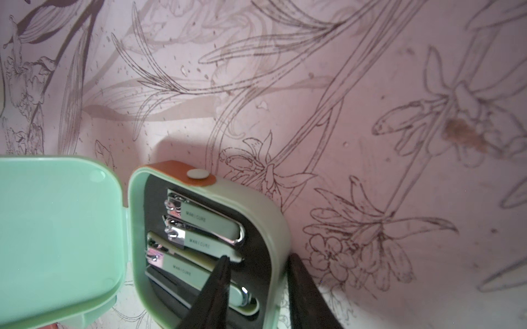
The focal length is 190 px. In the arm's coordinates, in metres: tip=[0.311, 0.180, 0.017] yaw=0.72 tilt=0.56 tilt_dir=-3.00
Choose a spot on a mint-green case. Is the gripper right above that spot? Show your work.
Mint-green case: pixel (72, 237)
Going straight down, the gripper lands at: (260, 265)
Gap right in the image: about -0.121 m
Gap up in the image: about -0.002 m
Image right, in the arm's axes = (cos(yaw), sin(yaw)) = (cos(0.72), sin(0.72)) = (0.752, 0.659)
Image up, in the arm's axes = (-sin(yaw), cos(yaw)) = (-0.659, 0.752)
Move = gap right * image right + gap up * image up = -0.121 * (0.752, 0.659) + (-0.002) * (-0.659, 0.752) = (-0.090, -0.081) m
Target = tip + move = (0.311, 0.180) + (-0.090, -0.081) = (0.221, 0.099) m
Distance to move = sqrt((-0.090)^2 + (-0.081)^2) = 0.121 m
Lined up (within 0.02 m)? 0.121 >= 0.02, so no
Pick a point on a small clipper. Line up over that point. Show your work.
Small clipper: pixel (184, 234)
Going straight down, the gripper lands at: (260, 265)
Gap right in the image: about -0.047 m
Gap up in the image: about 0.008 m
Image right, in the arm's axes = (cos(yaw), sin(yaw)) = (cos(0.72), sin(0.72)) = (0.752, 0.659)
Image up, in the arm's axes = (-sin(yaw), cos(yaw)) = (-0.659, 0.752)
Move = gap right * image right + gap up * image up = -0.047 * (0.752, 0.659) + 0.008 * (-0.659, 0.752) = (-0.041, -0.025) m
Target = tip + move = (0.311, 0.180) + (-0.041, -0.025) = (0.270, 0.155) m
Distance to move = sqrt((-0.041)^2 + (-0.025)^2) = 0.048 m
Already lined up (within 0.02 m)? 0.048 >= 0.02, so no
